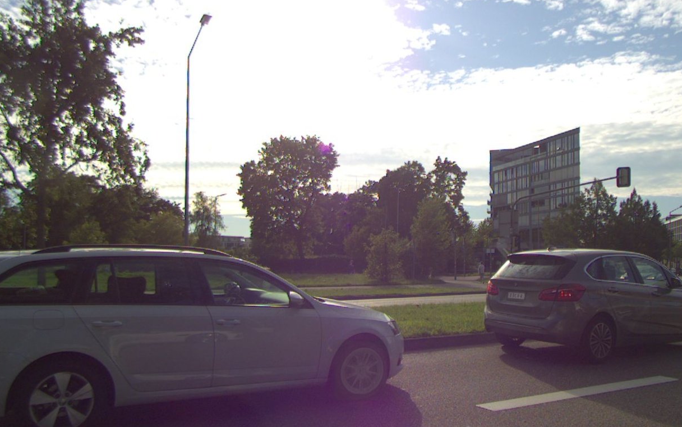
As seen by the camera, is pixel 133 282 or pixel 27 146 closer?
pixel 133 282

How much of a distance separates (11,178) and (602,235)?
75.1 m

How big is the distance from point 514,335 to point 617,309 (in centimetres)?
169

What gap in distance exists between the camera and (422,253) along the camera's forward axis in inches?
1578

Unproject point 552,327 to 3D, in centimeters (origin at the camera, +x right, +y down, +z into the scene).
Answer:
(286, 147, 732)

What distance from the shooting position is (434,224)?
4395cm

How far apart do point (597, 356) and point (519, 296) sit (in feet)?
4.25

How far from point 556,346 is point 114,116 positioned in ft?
54.1

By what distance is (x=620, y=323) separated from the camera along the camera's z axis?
787 cm

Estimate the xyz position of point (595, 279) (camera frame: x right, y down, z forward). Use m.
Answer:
(3.60, 0.89, 7.71)

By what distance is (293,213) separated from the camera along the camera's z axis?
78176 millimetres

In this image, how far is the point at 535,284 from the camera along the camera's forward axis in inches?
301

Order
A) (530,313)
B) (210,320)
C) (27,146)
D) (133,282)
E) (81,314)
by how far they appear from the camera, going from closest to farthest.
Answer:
(81,314)
(210,320)
(133,282)
(530,313)
(27,146)

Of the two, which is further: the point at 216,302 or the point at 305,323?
the point at 305,323

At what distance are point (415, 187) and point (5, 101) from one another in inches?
2479

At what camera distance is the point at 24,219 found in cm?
2220

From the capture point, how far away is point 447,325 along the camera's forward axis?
9200 millimetres

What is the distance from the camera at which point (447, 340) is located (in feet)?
28.9

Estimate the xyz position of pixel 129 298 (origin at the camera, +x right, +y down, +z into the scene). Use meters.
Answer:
(-1.95, 0.75, 5.10)

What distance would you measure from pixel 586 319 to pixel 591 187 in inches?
3132

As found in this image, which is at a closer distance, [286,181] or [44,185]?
[44,185]

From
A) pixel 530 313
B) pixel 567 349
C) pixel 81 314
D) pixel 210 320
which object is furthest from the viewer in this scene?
pixel 567 349

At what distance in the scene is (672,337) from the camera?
30.8 ft
